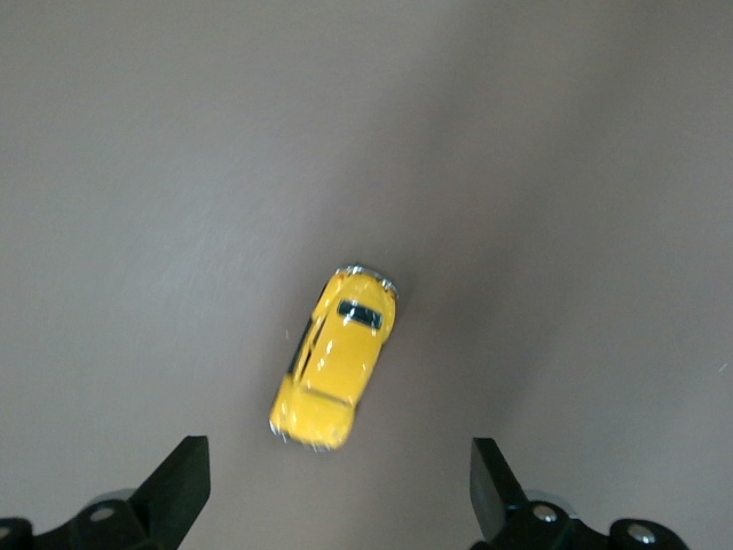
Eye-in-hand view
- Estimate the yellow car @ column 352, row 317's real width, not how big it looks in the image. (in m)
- about 0.042 m
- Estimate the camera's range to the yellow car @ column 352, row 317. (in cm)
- about 24.1 cm
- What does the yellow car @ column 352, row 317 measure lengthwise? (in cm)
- about 10.6 cm
